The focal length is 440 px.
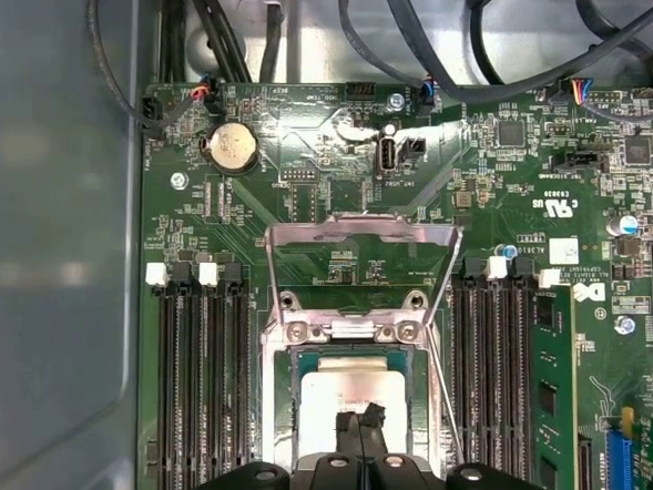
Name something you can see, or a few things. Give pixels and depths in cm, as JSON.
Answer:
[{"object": "open socket", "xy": [281, 404], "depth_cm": 18.5}]

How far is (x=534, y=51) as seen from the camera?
0.697 feet

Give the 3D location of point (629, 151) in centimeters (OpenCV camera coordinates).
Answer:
(13.7, -4.2, 19.6)

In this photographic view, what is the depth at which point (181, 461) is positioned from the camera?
18.3cm

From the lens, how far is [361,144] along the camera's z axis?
0.638 ft

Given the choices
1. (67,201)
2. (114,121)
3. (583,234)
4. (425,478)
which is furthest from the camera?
(583,234)

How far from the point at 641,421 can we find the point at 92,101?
24.2 cm

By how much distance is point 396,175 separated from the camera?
0.194m

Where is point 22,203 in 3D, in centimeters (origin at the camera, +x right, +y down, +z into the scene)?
(-8.2, -1.1, 11.8)

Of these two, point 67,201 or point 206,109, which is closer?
point 67,201

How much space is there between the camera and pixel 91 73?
15.4cm

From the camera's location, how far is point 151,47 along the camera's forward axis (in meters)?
0.205

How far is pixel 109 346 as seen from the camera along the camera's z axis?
0.548 feet

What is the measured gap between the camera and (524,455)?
185 mm

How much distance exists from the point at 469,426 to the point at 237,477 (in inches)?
4.61

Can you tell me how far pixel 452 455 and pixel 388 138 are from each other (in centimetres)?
13.7

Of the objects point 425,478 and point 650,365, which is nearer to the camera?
point 425,478
